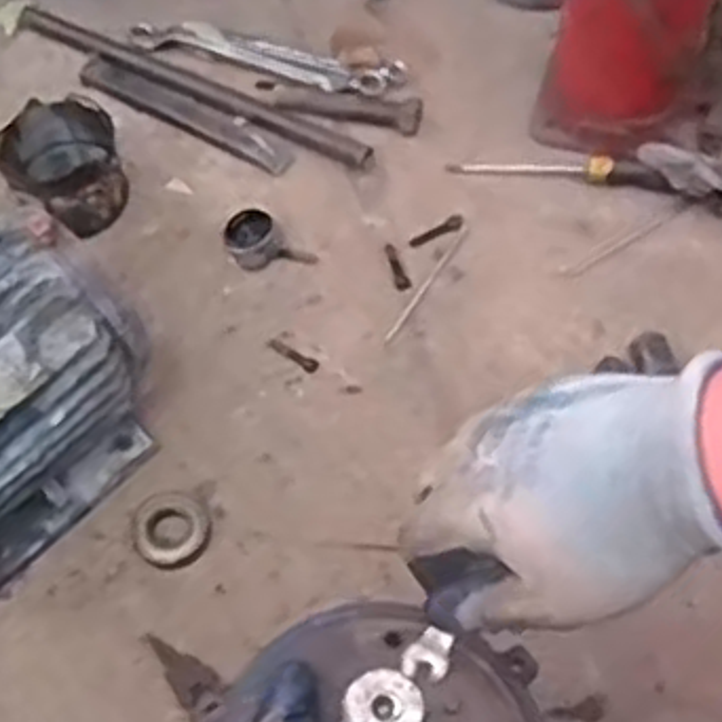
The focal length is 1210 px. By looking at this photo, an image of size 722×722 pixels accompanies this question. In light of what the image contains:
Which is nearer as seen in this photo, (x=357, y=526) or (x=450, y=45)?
(x=357, y=526)

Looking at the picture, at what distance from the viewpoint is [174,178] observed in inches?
43.34

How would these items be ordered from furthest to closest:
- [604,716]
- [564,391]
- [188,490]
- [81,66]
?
1. [81,66]
2. [188,490]
3. [604,716]
4. [564,391]

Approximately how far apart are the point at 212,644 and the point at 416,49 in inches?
24.06

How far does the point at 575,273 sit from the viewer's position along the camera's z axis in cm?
103.7

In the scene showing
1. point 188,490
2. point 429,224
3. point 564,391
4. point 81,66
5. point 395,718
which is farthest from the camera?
point 81,66

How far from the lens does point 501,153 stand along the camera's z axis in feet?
3.649

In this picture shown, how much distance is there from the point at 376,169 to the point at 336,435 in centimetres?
26.9

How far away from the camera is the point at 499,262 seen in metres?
1.051

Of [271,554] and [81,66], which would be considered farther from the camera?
[81,66]

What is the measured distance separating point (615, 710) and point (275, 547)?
10.83 inches

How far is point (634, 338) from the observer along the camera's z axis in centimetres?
99.8

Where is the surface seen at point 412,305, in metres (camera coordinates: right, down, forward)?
(0.043, -0.047, 1.038)

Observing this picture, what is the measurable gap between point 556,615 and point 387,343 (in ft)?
1.857

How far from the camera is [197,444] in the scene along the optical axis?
0.966 meters

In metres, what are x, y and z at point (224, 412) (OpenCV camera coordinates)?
(-0.110, 0.042, 0.979)

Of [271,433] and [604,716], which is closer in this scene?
[604,716]

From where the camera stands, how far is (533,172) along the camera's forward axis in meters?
1.099

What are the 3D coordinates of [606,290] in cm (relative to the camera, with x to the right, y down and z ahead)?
(20.4, -5.8, 103.0)

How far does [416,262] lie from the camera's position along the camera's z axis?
3.470ft

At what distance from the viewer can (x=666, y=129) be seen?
1121 mm

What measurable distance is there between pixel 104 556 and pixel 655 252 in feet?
1.713

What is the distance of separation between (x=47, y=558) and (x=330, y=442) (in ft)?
0.787
